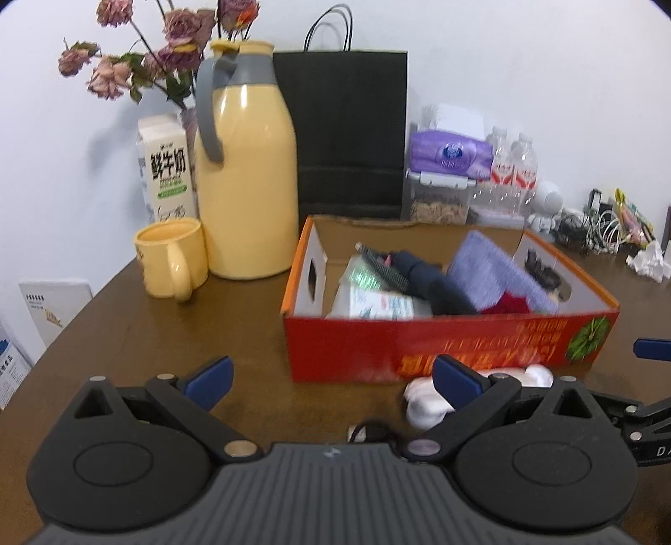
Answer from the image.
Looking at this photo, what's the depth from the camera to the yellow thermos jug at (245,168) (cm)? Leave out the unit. 34.0
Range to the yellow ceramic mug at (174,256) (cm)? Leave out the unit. 31.6
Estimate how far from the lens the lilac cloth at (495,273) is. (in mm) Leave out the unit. 299
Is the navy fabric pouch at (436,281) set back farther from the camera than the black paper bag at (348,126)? no
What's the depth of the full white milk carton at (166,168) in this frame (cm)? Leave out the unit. 41.0
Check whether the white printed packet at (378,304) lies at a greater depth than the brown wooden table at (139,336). no
